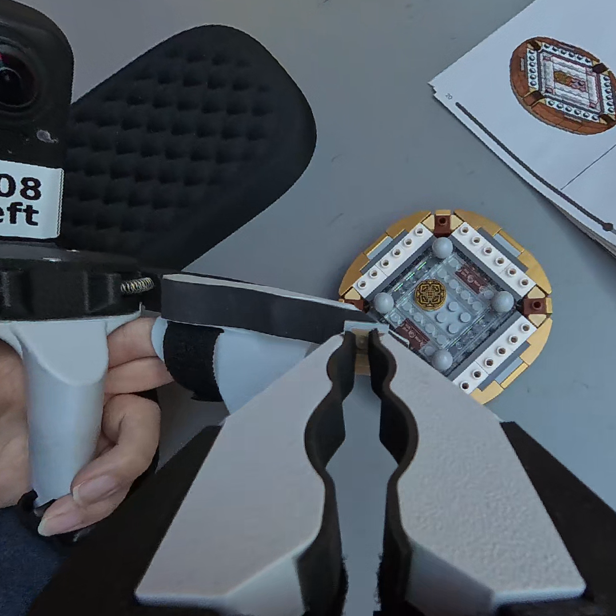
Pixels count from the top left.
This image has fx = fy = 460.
camera range to the surface at x=237, y=175:
27.7 cm.
the surface at x=240, y=367 to the surface at x=393, y=173 dist:
15.4 cm.
the surface at x=64, y=601 depth estimate:
6.3 cm.
camera range to the surface at x=615, y=91:
25.6 cm.
the surface at x=264, y=394 vs the surface at x=240, y=367 farther:
The surface at x=240, y=367.
the surface at x=393, y=173 depth (from camera):
27.5 cm.
distance from the surface at x=615, y=91 to the surface at x=264, y=394:
27.5 cm.
camera range to the surface at x=496, y=203:
25.3 cm.
